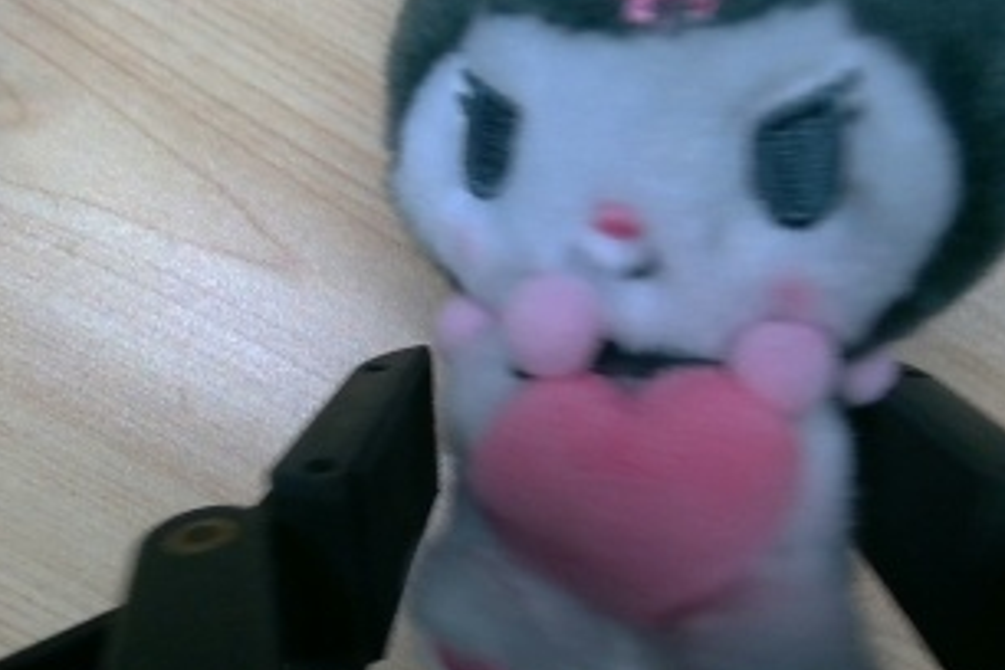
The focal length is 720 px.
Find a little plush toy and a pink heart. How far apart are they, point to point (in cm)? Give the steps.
Little plush toy: at (727, 165), depth: about 6.9 cm
Pink heart: at (635, 481), depth: about 7.2 cm
Difference across the image: about 3.2 cm
Depth difference = 7.2 - 6.9 = 0.3 cm
Straight-line distance = sqrt(difference across the image^2 + depth difference^2) = sqrt(3.2^2 + 0.3^2) = 3.2 cm
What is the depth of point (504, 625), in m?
0.080
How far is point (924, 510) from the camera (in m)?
0.076
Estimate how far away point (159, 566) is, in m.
0.062
